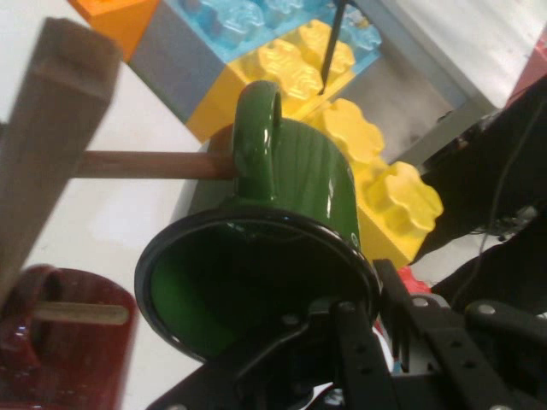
Point [316, 17] lies at roughly 108 cm from the camera.
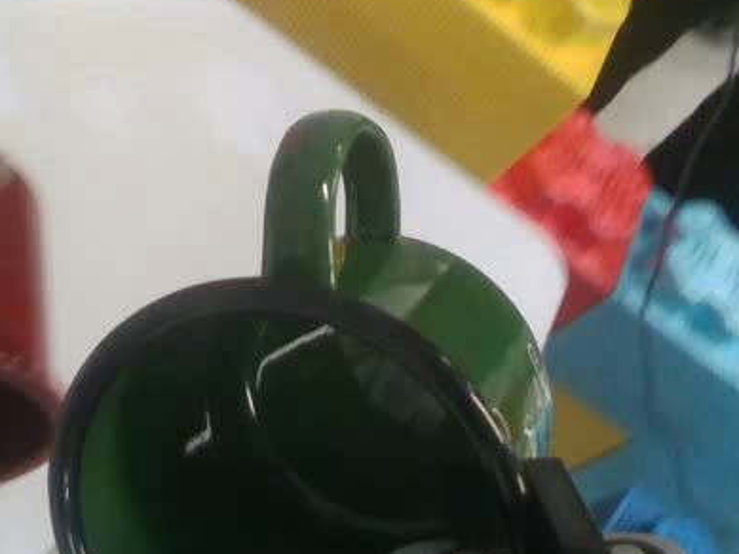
Point [677, 173] lies at roughly 114 cm from the camera.
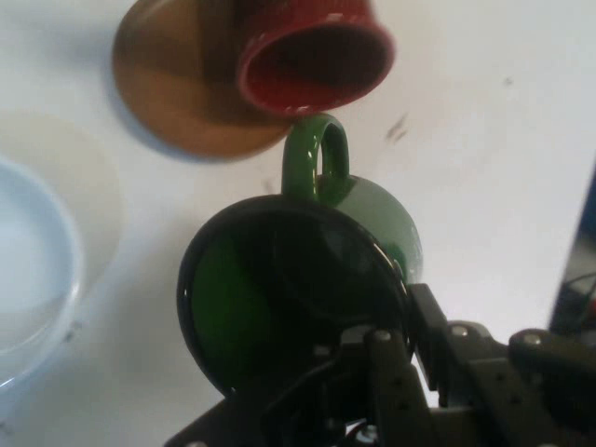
The bowl located at [33, 269] lies at roughly 39 cm from the camera.
